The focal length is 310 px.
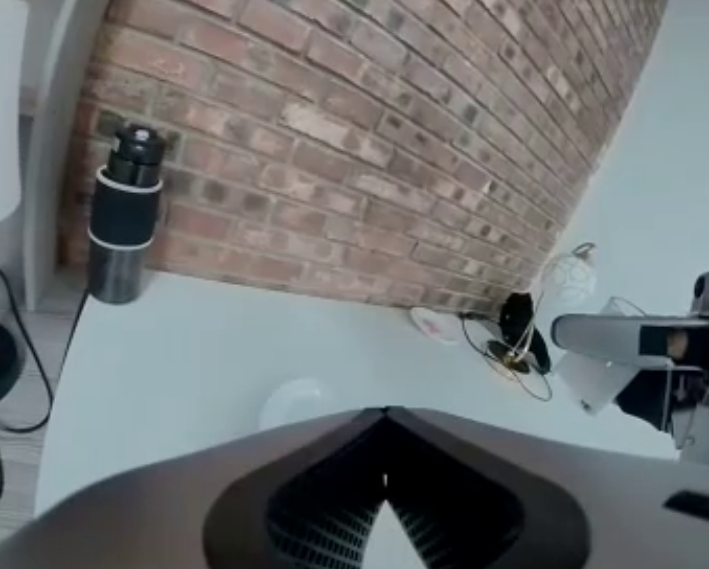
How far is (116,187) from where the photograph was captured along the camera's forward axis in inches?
13.22

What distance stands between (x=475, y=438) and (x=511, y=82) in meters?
0.809

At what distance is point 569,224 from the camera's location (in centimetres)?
103.1

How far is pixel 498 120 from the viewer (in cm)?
65.2

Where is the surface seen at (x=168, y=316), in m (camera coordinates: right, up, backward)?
(-0.291, -0.054, -0.464)

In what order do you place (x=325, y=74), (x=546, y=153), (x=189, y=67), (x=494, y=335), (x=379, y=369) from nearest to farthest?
(x=189, y=67) → (x=325, y=74) → (x=379, y=369) → (x=546, y=153) → (x=494, y=335)

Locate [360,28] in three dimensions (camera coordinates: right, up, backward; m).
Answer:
(0.004, 0.432, -0.437)

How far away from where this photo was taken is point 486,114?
0.630 metres

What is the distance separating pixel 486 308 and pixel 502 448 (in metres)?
1.099

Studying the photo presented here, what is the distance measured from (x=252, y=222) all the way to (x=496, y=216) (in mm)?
663

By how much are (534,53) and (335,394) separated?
0.868m

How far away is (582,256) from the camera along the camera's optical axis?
2.119 ft

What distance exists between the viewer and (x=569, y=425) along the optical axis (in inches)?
26.61

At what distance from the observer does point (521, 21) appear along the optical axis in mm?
521

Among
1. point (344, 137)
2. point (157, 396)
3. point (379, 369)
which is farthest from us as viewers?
point (379, 369)

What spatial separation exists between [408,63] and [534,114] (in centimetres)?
41.8

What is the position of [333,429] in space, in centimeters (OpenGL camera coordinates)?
(-0.7, -4.5, -9.5)

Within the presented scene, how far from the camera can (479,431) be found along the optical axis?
0.289ft

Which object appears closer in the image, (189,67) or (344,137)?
(189,67)

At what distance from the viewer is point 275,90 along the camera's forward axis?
1.485ft

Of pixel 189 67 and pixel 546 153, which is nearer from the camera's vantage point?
pixel 189 67

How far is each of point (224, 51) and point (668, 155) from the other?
132.5cm

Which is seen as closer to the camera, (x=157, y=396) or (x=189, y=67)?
(x=157, y=396)
